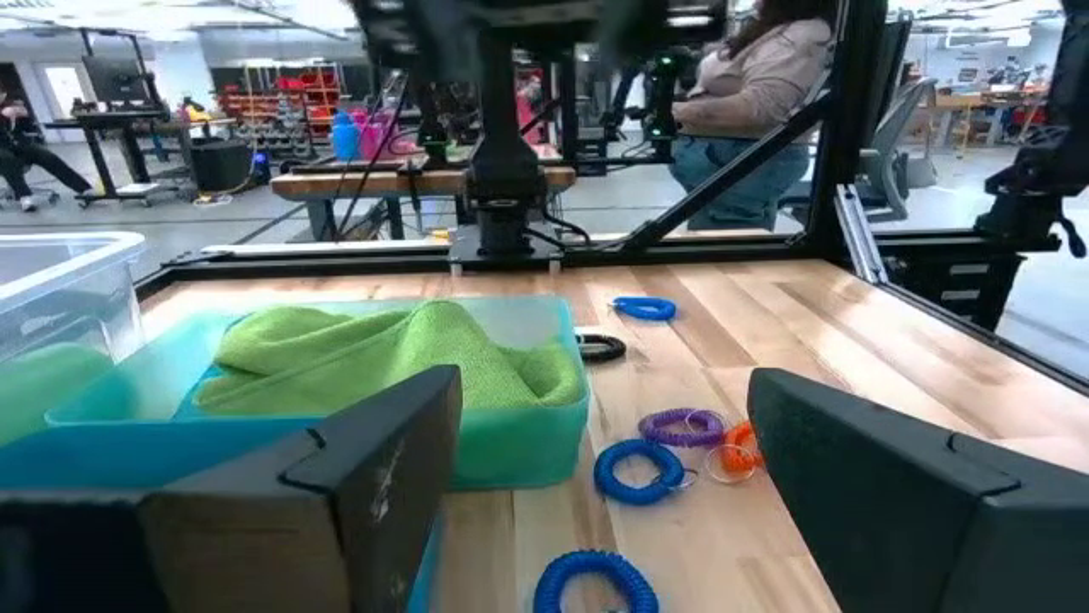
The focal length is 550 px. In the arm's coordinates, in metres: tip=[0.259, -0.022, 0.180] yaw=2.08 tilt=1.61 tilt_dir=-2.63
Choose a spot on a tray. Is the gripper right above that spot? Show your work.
Tray: pixel (511, 446)
Where the gripper would land: below the image
Offset right in the image: about -0.034 m
Offset up in the image: about 0.156 m
Image right, in the arm's axes = (cos(yaw), sin(yaw)) = (cos(2.08), sin(2.08)) = (-0.487, 0.873)
Image up, in the arm's axes = (-sin(yaw), cos(yaw)) = (-0.873, -0.487)
Move = offset right * image right + offset up * image up = -0.034 * (-0.487, 0.873) + 0.156 * (-0.873, -0.487) = (-0.120, -0.106) m
Target = tip + move = (0.259, -0.022) + (-0.120, -0.106) = (0.139, -0.128) m
Distance to move = sqrt((-0.120)^2 + (-0.106)^2) = 0.160 m
Lined up (within 0.02 m)? 0.160 >= 0.02, so no
